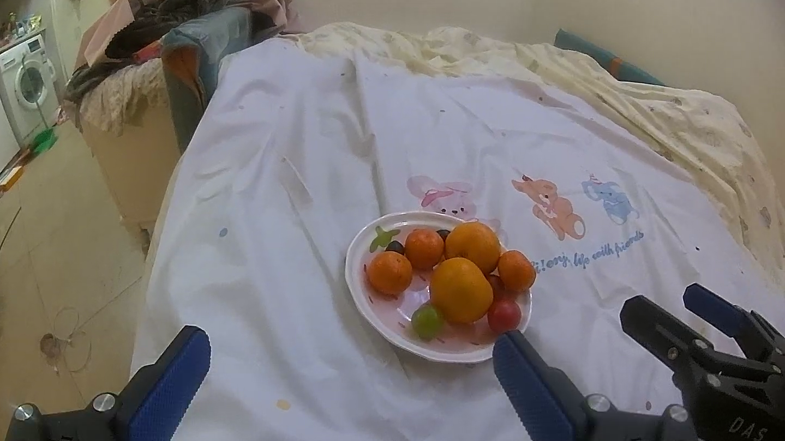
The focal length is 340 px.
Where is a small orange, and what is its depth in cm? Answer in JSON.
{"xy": [389, 272], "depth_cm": 31.3}
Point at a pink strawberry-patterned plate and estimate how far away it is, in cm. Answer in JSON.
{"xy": [459, 343], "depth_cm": 29.0}
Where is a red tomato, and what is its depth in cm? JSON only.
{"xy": [504, 314], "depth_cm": 27.8}
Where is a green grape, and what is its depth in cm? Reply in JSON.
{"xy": [425, 319], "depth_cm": 28.5}
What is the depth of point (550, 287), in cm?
33.0
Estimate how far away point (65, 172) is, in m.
1.293
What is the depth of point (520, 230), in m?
0.395
